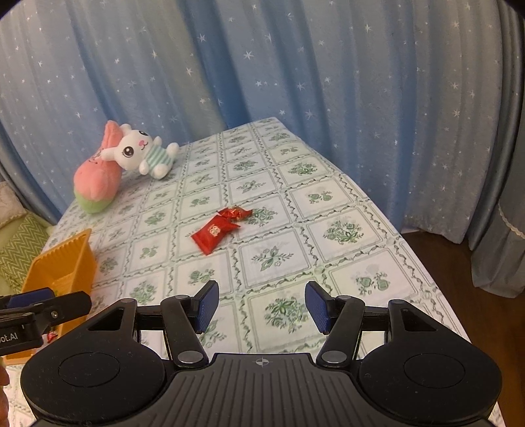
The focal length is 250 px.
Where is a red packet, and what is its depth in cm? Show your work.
Position in the image: (214, 232)
Opposite edges: (199, 246), (228, 220)
Size in pixels = √((228 − 199)² + (246 − 220)²) = 39 px
Actual size ≈ 6.0 cm
Distance from the camera = focal length × actual size ÷ size in pixels = 250 × 6.0 ÷ 39 = 38.5 cm
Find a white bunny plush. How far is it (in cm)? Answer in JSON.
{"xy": [137, 150], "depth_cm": 52.8}
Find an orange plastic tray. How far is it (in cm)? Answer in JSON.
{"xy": [66, 269], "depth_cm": 39.9}
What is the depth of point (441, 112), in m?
0.701
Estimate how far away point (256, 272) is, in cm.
31.1
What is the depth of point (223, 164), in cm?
55.0
